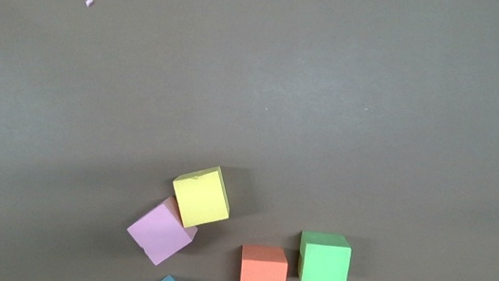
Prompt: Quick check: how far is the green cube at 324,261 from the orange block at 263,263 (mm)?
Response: Close to 81 millimeters.

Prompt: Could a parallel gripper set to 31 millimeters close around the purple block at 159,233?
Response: No

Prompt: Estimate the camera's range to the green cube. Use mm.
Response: I'd estimate 481 millimeters.

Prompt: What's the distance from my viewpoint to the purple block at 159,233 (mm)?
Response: Depth: 469 millimeters.

